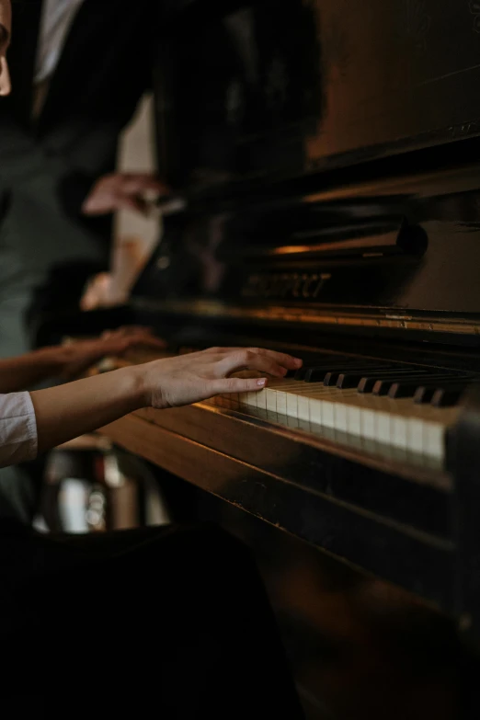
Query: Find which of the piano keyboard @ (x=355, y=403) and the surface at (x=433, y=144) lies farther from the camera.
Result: the surface at (x=433, y=144)
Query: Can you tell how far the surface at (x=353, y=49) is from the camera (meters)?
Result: 2.59 metres
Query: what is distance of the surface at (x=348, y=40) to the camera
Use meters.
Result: 2.61 metres
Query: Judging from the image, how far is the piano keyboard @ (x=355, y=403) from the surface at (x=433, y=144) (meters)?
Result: 0.66 metres
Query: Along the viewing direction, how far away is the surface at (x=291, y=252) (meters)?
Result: 2.77 metres
